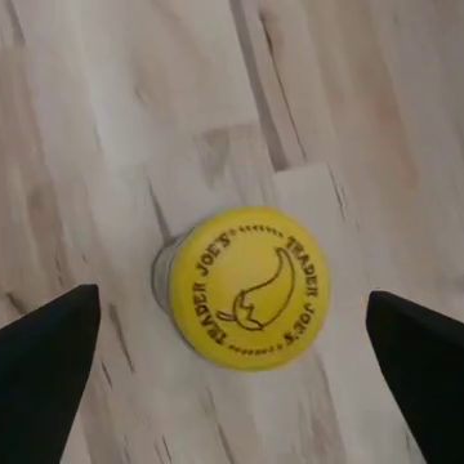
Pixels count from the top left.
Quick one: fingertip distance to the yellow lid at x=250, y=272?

1.5 centimetres

